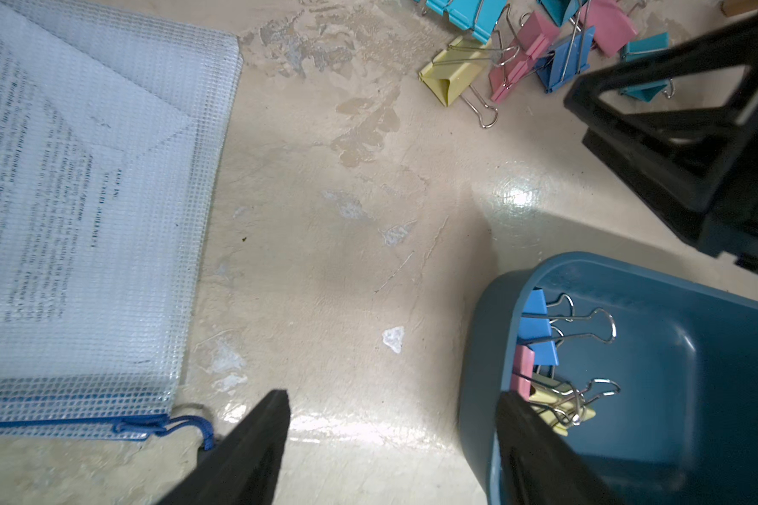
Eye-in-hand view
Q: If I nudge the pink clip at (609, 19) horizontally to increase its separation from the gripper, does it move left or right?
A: Right.
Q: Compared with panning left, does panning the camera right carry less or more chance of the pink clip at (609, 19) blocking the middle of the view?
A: More.
